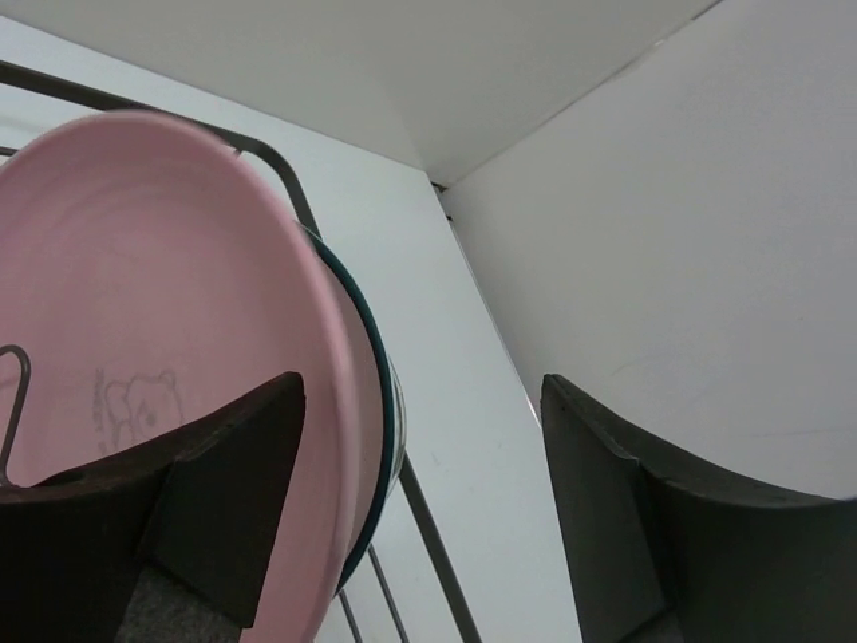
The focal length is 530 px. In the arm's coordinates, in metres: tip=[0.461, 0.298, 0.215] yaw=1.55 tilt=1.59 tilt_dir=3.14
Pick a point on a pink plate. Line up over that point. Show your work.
Pink plate: at (165, 287)
Spot straight below the gripper: (130, 543)
Offset right in the picture ~ -0.060 m, after correcting for the viewing angle (in raw pixels, the point is right of the landing spot)
Offset up in the picture ~ 0.042 m
Picture right, in the arm's axes = (cos(yaw), sin(yaw)) = (cos(1.55), sin(1.55)) = (0.021, 1.000)
Picture up, in the arm's axes = (-sin(yaw), cos(yaw)) = (-1.000, 0.021)
Move = offset right * picture right + offset up * picture up = -0.060 * (0.021, 1.000) + 0.042 * (-1.000, 0.021) = (-0.043, -0.059) m
New position = tip + move = (0.461, 0.298) + (-0.043, -0.059) = (0.418, 0.239) m
Length of the move = sqrt((-0.043)**2 + (-0.059)**2) = 0.073 m
Lined up to begin with (within 0.02 m)? 0.073 >= 0.02, so no
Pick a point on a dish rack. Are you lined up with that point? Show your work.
Dish rack: at (60, 90)
Spot straight below the gripper: (130, 543)
Offset right in the picture ~ -0.123 m
Offset up in the picture ~ 0.121 m
Picture right, in the arm's axes = (cos(yaw), sin(yaw)) = (cos(1.55), sin(1.55)) = (0.021, 1.000)
Picture up, in the arm's axes = (-sin(yaw), cos(yaw)) = (-1.000, 0.021)
Move = offset right * picture right + offset up * picture up = -0.123 * (0.021, 1.000) + 0.121 * (-1.000, 0.021) = (-0.124, -0.120) m
New position = tip + move = (0.461, 0.298) + (-0.124, -0.120) = (0.337, 0.178) m
Length of the move = sqrt((-0.124)**2 + (-0.120)**2) = 0.173 m
Lined up (within 0.02 m)? 0.173 >= 0.02, so no
